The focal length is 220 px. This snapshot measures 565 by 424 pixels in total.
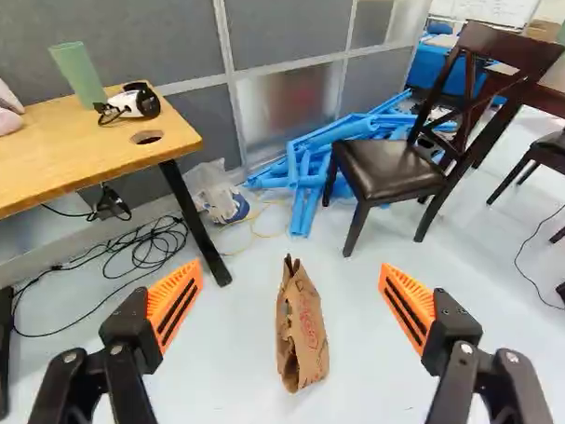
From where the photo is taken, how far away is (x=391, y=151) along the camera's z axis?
1.038 meters

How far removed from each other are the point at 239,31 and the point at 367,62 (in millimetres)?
1032

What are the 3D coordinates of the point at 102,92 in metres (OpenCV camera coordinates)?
(-0.564, -0.375, 0.730)

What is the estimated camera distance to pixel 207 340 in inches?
35.00

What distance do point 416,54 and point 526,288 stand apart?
213.9 centimetres

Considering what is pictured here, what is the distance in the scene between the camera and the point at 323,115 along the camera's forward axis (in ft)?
5.472

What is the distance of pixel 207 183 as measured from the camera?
3.813ft

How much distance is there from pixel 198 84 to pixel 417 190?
3.599ft

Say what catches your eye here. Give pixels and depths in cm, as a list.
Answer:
- dark chair (387,173): 91.7 cm
- crumpled brown paper bag (302,332): 65.2 cm

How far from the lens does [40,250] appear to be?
1088 mm

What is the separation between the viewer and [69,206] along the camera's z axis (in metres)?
1.059

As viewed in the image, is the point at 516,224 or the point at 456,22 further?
the point at 456,22

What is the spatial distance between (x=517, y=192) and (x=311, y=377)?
1.887 meters

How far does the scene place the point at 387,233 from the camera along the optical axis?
1235 mm

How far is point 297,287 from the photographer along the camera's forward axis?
76.3cm

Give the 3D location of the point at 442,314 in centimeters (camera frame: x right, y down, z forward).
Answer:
(7.6, 4.9, 9.9)

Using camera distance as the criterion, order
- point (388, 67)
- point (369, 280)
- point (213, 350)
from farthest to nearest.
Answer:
point (388, 67) > point (369, 280) > point (213, 350)

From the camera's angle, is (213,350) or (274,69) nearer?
(213,350)
